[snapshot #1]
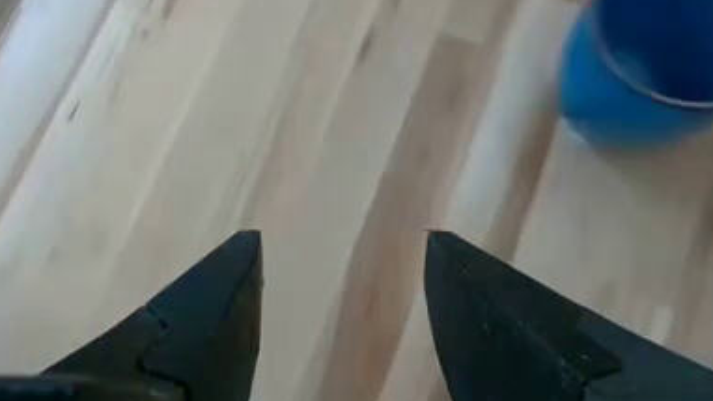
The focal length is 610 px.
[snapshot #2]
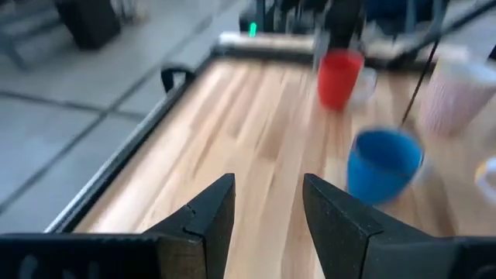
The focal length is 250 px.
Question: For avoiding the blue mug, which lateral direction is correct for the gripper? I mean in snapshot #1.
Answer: left

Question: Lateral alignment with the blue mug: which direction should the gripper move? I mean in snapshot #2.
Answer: right

